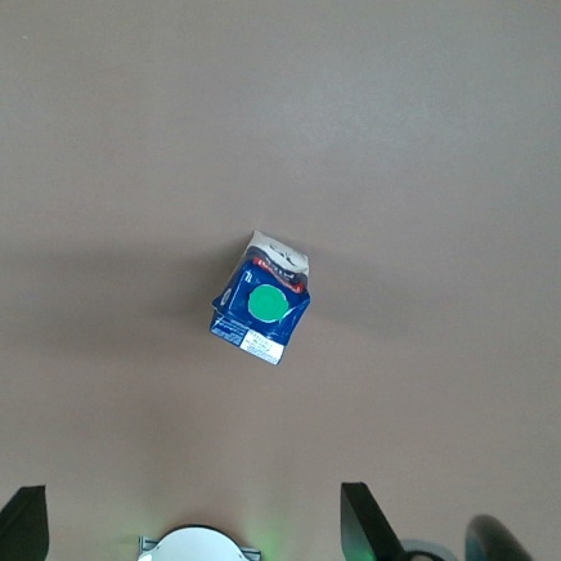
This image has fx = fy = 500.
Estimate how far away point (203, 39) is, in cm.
57.4
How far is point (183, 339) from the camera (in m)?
0.673
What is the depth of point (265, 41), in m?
0.570
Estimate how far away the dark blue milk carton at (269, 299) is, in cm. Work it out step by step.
Actual size ≈ 7.1 cm
Edges: (231, 280), (300, 316)
Apparent size = √((300 − 231)² + (316 − 280)²) = 78 px
Depth = focal length × actual size ÷ apparent size = 500 × 7.1 ÷ 78 = 45.5 cm
